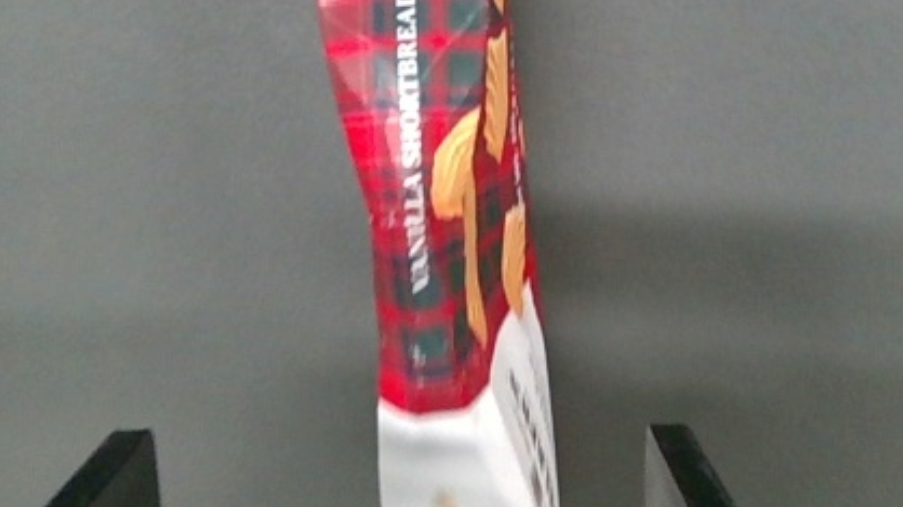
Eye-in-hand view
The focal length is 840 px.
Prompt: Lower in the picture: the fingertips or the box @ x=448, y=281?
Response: the fingertips

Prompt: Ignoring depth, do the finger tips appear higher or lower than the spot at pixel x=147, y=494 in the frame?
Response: higher

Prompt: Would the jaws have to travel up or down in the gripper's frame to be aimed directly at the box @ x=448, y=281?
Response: up

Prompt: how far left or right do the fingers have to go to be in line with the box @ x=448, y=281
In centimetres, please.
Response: right: 1.0 centimetres

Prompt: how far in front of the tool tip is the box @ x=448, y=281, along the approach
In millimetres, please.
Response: roughly 33 millimetres

